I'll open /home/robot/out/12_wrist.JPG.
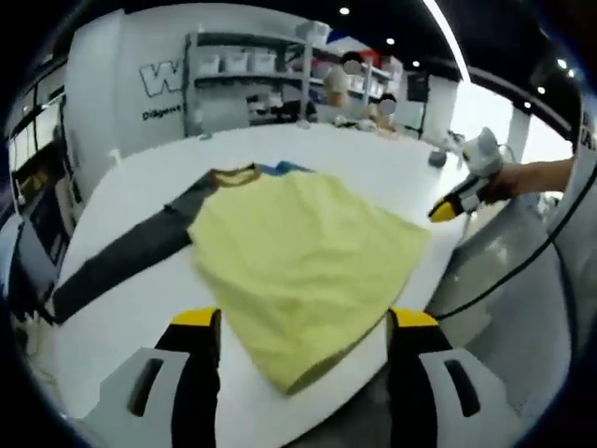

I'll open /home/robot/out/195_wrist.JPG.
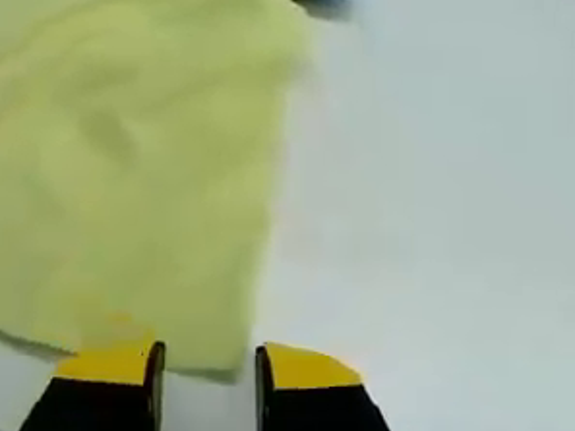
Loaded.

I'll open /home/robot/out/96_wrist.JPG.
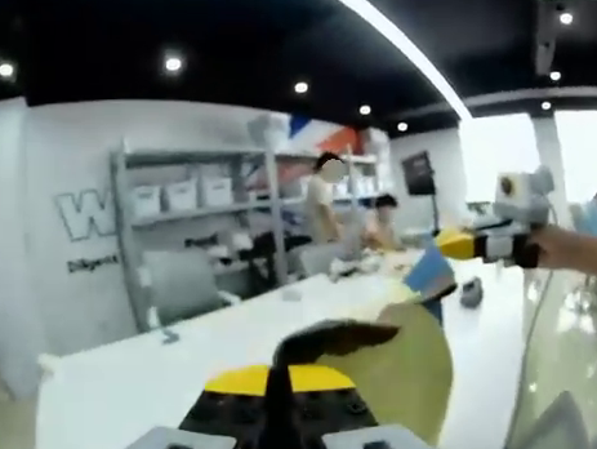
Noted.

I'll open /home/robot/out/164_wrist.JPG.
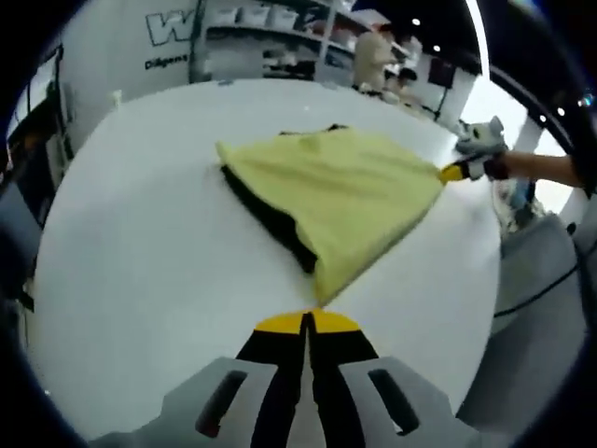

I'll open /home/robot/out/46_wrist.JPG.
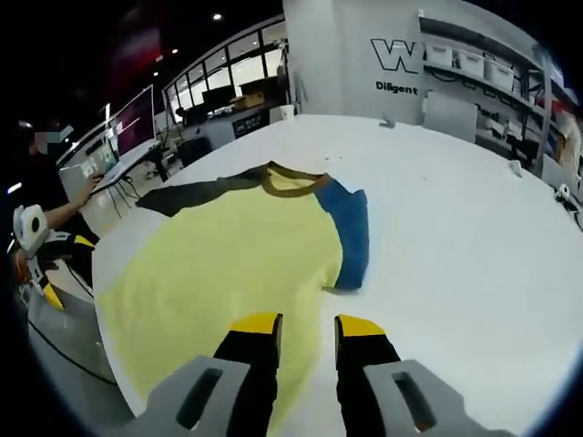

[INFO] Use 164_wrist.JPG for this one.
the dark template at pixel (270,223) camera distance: 18 centimeters
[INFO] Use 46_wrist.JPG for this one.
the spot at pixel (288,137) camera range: 63 centimeters
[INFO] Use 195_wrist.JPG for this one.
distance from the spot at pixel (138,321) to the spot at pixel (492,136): 19 centimeters
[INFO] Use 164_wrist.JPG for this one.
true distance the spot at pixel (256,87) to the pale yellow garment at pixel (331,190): 66 centimeters
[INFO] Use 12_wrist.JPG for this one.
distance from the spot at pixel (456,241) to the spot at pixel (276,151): 61 centimeters
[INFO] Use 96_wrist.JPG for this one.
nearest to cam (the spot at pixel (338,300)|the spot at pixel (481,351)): the spot at pixel (481,351)
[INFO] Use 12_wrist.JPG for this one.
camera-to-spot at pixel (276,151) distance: 66 centimeters
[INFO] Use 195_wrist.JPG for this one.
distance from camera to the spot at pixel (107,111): 17 centimeters
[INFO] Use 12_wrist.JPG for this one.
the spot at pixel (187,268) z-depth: 23 centimeters
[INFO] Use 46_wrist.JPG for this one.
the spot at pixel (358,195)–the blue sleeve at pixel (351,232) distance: 8 centimeters
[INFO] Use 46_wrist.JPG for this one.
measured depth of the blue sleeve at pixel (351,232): 24 centimeters
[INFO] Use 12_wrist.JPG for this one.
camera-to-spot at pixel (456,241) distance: 33 centimeters
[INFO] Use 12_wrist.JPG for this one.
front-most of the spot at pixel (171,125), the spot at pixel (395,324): the spot at pixel (395,324)
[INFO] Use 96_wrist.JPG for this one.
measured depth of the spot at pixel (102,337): 195 centimeters
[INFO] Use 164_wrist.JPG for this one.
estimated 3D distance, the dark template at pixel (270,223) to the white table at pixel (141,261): 13 centimeters
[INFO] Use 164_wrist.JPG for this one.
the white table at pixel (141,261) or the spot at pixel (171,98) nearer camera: the white table at pixel (141,261)
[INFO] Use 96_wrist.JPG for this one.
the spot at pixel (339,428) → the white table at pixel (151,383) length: 89 centimeters
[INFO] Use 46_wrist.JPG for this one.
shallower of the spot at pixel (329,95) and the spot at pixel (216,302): the spot at pixel (216,302)
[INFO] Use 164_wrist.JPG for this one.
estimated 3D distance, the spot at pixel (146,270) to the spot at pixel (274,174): 17 centimeters
